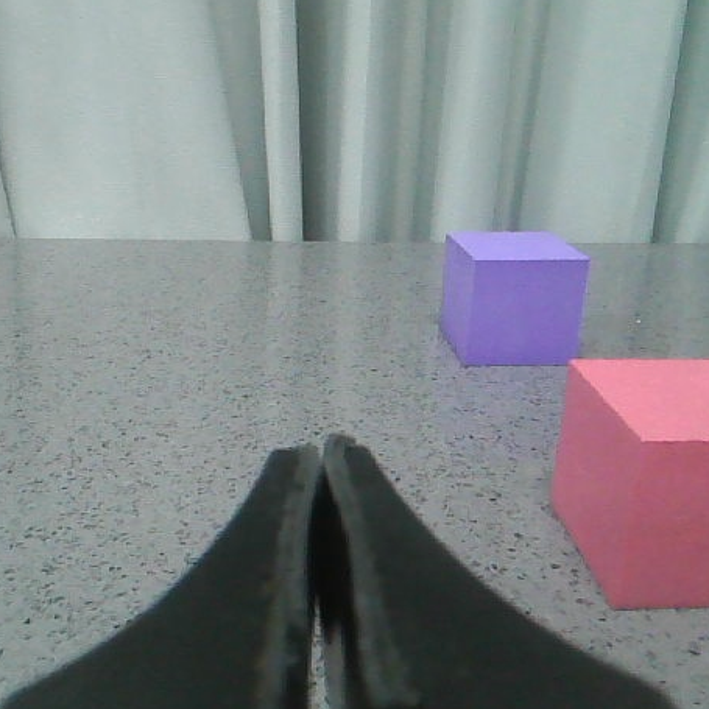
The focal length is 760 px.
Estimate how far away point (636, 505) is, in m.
0.225
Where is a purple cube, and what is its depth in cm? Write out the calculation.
Location: (514, 285)
Edge pixels: (443, 297), (583, 299)
Apparent size = √((583 − 443)² + (299 − 297)²) = 140 px
Real size ≈ 7.8 cm
Distance = focal length × real size / apparent size = 760 × 7.8 / 140 = 42.3 cm
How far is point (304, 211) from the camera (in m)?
0.677
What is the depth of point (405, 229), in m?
0.695
